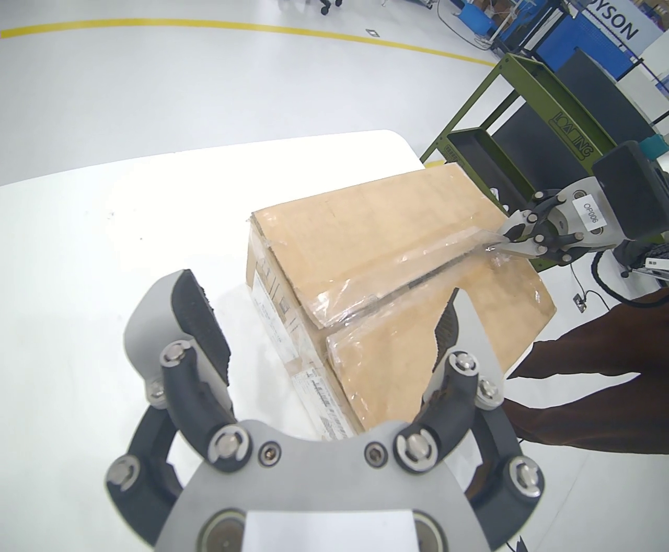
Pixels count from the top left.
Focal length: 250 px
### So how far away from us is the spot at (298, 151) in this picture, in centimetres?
Depth: 48.6 cm.

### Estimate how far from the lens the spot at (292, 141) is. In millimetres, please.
Close to 490 mm.

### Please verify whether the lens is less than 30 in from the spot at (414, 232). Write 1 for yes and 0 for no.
1

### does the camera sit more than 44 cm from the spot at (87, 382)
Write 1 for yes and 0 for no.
0

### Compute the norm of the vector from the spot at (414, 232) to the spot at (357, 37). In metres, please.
~2.914 m

